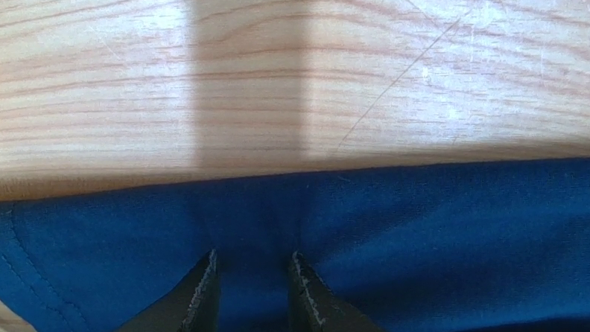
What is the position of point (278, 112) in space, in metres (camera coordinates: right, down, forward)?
(-0.004, -0.013, 0.124)

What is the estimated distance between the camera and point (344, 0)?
109mm

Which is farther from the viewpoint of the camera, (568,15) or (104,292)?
(104,292)

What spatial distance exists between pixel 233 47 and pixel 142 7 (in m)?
0.02

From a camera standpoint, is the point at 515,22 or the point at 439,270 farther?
the point at 439,270

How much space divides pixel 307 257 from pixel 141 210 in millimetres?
50

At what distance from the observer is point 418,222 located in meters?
0.13

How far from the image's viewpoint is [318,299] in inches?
4.06

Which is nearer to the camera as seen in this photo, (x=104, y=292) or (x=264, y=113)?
(x=264, y=113)

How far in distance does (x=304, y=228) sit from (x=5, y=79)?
0.09 meters

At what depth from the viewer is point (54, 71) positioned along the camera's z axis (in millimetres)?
118

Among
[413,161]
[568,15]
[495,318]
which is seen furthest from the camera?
[495,318]

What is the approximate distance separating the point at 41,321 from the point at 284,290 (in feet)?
0.30

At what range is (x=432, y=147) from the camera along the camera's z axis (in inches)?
5.07

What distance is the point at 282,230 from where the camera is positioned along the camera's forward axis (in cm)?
13.7

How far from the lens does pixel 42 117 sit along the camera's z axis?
0.12 metres

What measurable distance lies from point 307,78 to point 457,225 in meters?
0.06

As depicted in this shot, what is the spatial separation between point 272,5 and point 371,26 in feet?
0.07

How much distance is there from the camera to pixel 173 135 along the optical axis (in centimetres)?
12.8

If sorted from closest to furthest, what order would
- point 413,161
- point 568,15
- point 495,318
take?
1. point 568,15
2. point 413,161
3. point 495,318

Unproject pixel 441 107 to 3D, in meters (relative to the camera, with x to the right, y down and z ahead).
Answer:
(0.035, -0.014, 0.123)

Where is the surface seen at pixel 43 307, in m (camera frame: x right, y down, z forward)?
(-0.088, 0.049, 0.158)

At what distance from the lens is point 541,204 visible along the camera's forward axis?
129 millimetres
